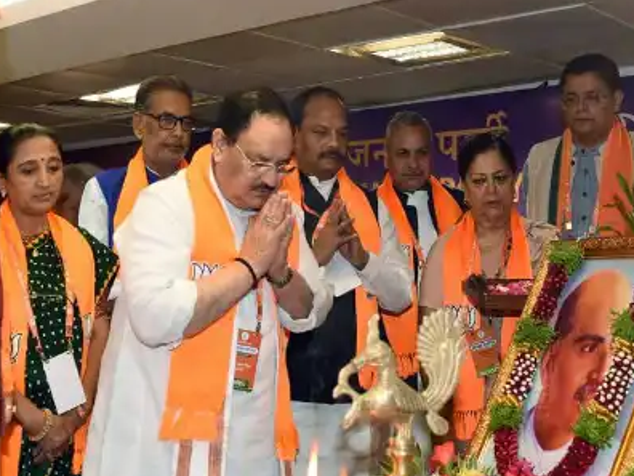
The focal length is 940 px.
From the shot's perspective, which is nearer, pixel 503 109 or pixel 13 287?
pixel 13 287

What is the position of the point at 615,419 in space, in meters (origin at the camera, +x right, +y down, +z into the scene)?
(0.51, 0.31, 1.61)

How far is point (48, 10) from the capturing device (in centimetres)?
563

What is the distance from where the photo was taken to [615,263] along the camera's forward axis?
1.82 m

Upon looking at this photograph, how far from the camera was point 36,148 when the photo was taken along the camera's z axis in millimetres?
3300

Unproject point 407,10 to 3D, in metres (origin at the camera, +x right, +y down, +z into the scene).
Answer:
(0.54, -1.35, 5.54)

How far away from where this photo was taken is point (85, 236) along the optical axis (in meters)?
3.47

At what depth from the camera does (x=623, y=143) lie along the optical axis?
13.9 ft

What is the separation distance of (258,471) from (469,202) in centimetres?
182

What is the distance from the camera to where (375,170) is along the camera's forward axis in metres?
8.31

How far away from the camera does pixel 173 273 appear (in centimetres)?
217

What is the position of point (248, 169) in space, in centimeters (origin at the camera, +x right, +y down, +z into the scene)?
(-16, -16, 224)

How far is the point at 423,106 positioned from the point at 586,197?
3.89 m

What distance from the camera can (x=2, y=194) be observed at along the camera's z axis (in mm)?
3343

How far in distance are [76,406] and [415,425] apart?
111cm

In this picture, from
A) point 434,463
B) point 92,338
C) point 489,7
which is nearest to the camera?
point 434,463

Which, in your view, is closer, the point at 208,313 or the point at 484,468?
the point at 484,468

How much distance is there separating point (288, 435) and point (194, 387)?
30 centimetres

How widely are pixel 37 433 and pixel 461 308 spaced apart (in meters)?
1.44

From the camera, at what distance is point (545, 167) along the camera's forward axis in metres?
4.51

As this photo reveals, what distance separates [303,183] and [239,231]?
90 cm

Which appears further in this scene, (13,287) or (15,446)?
(15,446)

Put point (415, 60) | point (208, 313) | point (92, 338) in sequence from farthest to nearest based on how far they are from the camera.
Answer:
point (415, 60) → point (92, 338) → point (208, 313)
